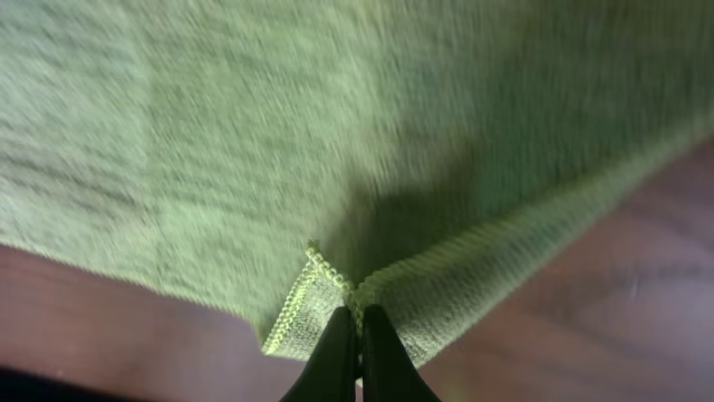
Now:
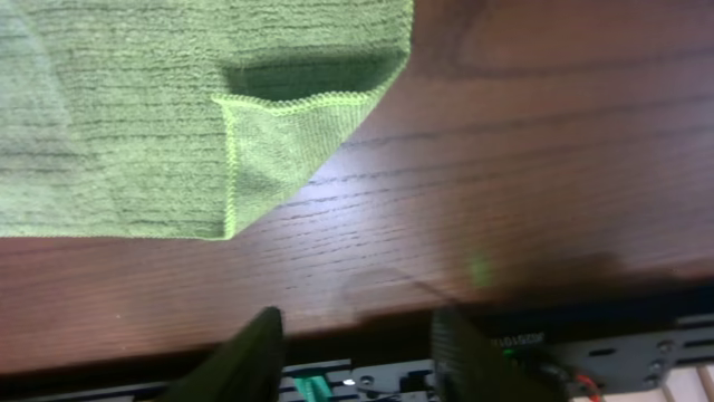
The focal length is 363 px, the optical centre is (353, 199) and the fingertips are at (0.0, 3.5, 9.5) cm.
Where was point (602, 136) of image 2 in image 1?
out of view
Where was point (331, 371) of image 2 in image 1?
out of view
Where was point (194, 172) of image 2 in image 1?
[270, 259]
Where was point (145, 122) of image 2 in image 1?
[236, 197]
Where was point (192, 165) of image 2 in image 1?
[271, 252]
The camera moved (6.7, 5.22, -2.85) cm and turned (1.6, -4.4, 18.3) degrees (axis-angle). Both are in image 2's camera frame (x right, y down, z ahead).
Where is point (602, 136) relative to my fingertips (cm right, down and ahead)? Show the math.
Same point in image 1: out of view, so can't triangulate
Depth by eye ≈ 16.9 cm
Right of the camera = (x − centre x) × depth / focal length = (602 − 353) × 16.9 / 363 = 11.6 cm
Down from the camera = (y − centre y) × depth / focal length = (136 − 199) × 16.9 / 363 = -2.9 cm
Offset = (right, down, depth) − fingertips = (11.6, -2.9, 16.9) − (0.0, 3.5, 9.5) = (11.6, -6.4, 7.4) cm
Would the fingertips close on that exact spot? no
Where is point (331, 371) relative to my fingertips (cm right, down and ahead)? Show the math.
Same point in image 1: out of view, so can't triangulate
Depth by eye ≈ 25.1 cm
Right of the camera = (x − centre x) × depth / focal length = (331 − 353) × 25.1 / 363 = -1.5 cm
Down from the camera = (y − centre y) × depth / focal length = (371 − 199) × 25.1 / 363 = 11.9 cm
Offset = (right, down, depth) − fingertips = (-1.5, 11.9, 25.1) − (0.0, 3.5, 9.5) = (-1.5, 8.4, 15.6) cm
Would the fingertips close on that exact spot? no
